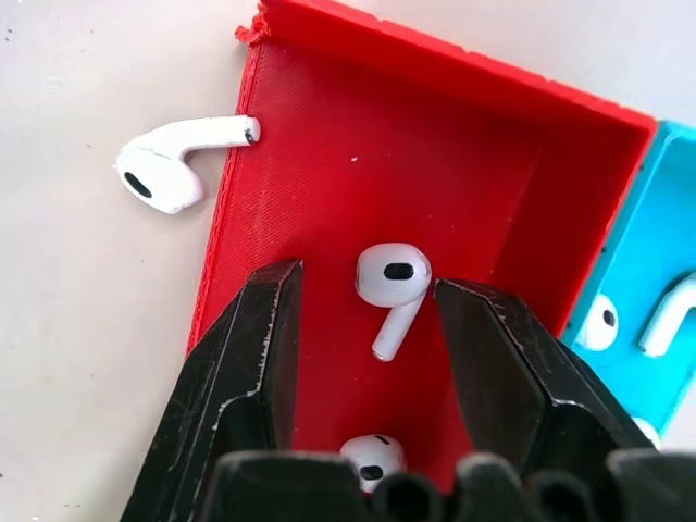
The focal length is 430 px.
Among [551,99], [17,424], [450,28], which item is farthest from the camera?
[17,424]

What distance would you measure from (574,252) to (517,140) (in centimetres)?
3.3

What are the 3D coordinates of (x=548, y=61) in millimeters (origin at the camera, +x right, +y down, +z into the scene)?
(48, -46, 98)

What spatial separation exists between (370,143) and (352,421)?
75 millimetres

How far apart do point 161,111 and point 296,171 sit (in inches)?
1.27

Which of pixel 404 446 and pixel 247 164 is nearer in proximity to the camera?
pixel 247 164

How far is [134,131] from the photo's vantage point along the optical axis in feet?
0.311

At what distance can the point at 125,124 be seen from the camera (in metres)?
0.094

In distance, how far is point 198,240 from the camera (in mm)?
102

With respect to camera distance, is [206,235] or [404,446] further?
[404,446]

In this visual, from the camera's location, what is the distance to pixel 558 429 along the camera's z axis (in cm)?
6.3

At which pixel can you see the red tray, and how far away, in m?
(480, 162), 0.102 m

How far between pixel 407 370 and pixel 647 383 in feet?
0.240

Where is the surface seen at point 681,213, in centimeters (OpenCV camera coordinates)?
(8.6, -1.2, 10.8)

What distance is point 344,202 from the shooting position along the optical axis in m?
0.102

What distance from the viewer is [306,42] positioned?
8.6 cm

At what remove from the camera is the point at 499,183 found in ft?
0.339

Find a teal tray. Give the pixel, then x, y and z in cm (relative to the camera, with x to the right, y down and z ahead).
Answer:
[653,218], at (7.9, -1.1, 10.8)

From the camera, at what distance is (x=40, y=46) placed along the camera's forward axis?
89 mm
